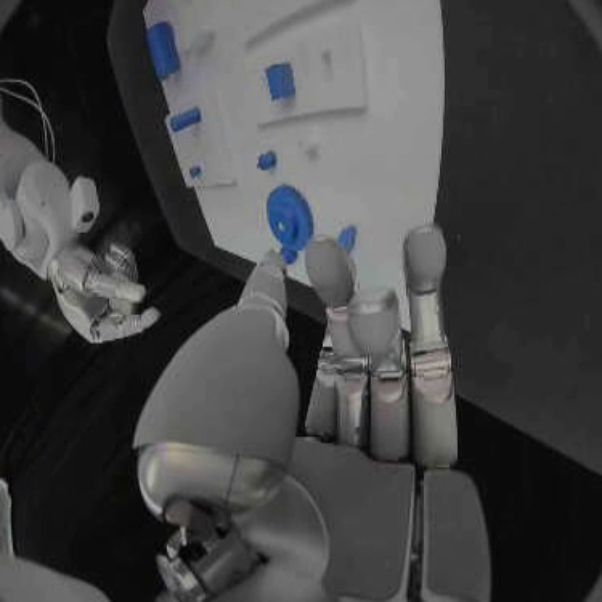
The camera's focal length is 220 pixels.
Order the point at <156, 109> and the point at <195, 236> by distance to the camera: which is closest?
point at <156, 109>
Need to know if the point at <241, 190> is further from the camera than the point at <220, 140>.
Yes.
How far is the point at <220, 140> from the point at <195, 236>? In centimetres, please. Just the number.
31.8
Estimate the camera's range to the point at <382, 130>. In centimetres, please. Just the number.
13.3
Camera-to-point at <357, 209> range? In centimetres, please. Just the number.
18.3
